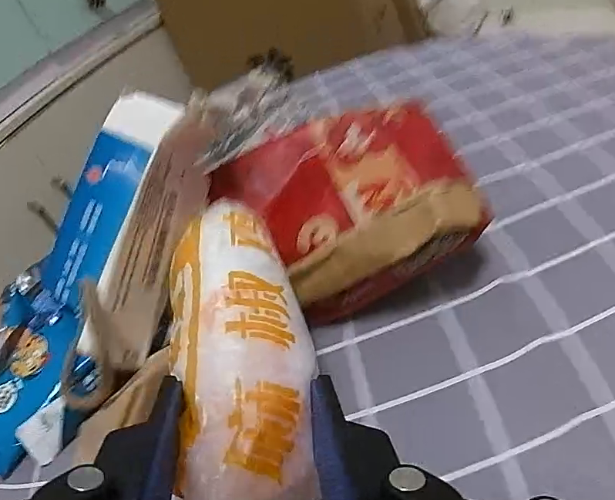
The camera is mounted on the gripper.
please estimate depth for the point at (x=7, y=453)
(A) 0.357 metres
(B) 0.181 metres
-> (B)
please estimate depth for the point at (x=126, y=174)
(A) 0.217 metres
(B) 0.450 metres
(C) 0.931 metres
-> (A)
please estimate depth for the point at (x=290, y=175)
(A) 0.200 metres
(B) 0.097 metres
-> (A)
